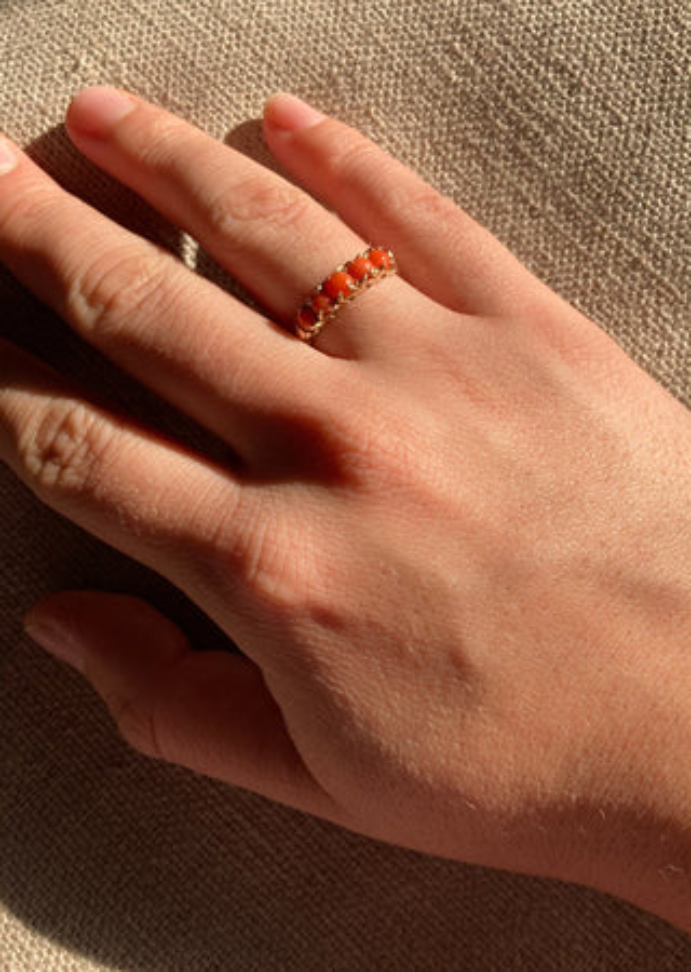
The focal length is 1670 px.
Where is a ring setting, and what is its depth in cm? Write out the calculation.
Location: (342, 288)
Edge pixels: (296, 329), (389, 251)
Apparent span = √((389 - 296)² + (329 - 251)²) = 121 px
Physical span ≈ 2.0 cm
Depth = focal length × physical span / apparent span = 1670 × 2.0 / 121 = 27.6 cm
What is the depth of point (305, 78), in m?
0.292
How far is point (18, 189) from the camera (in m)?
0.276
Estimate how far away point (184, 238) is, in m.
0.289
